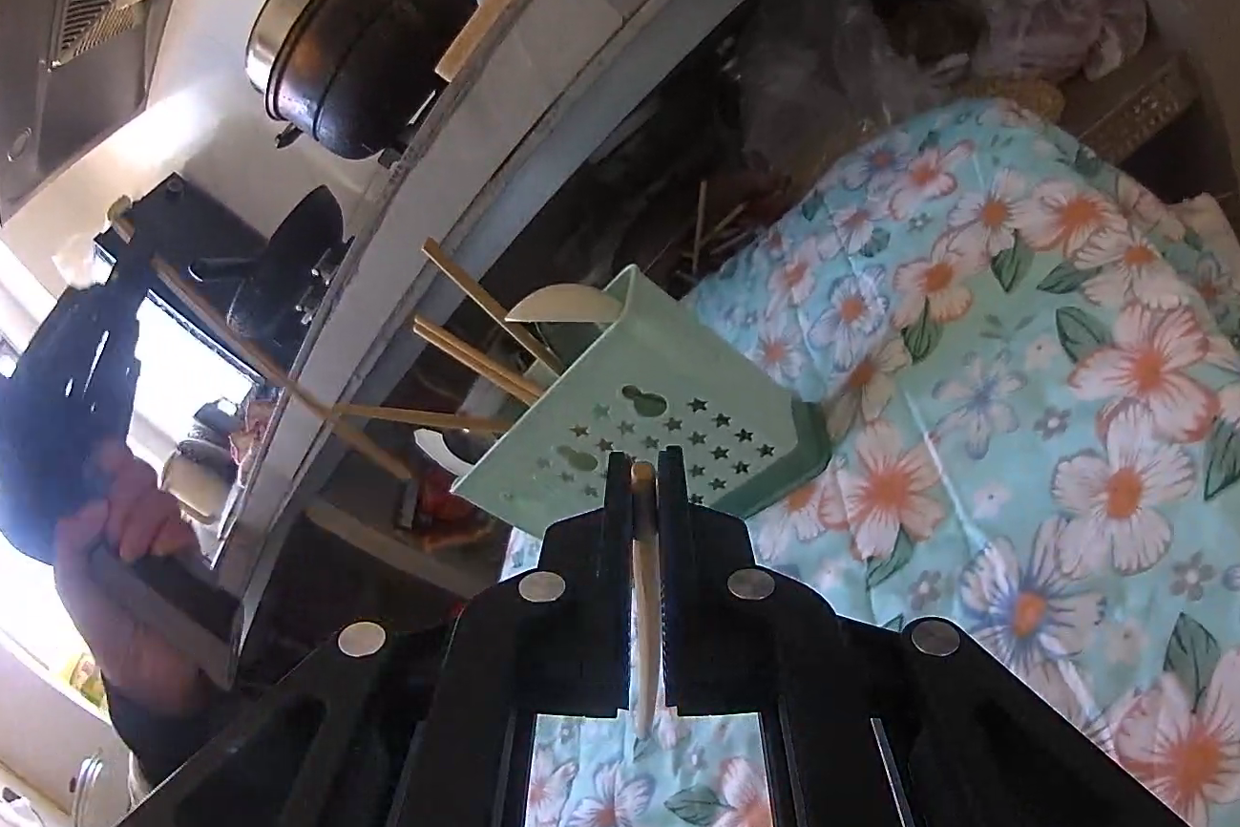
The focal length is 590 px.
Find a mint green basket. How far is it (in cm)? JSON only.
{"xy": [639, 426], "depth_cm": 29.4}
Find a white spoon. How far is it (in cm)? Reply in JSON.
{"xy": [557, 304], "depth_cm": 25.4}
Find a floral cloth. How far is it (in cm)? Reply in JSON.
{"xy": [1068, 464], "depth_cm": 19.1}
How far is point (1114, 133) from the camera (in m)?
0.39
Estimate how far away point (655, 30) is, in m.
0.36
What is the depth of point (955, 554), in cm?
21.0
